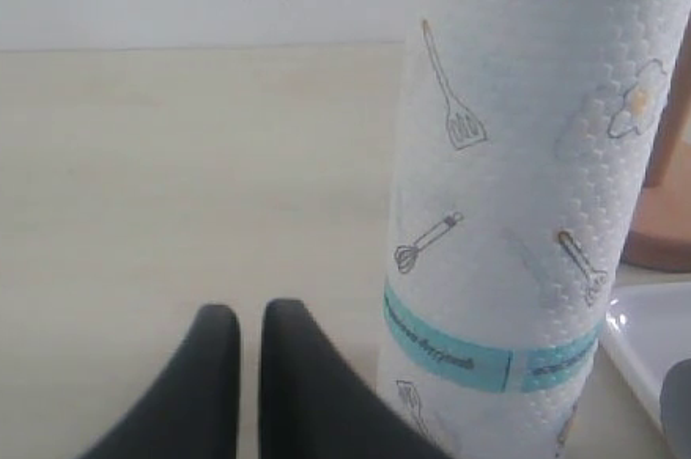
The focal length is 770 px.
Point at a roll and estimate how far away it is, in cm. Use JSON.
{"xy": [539, 192], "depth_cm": 22.7}
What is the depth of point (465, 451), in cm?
29.0
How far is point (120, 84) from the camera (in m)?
0.61
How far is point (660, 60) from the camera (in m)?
0.21
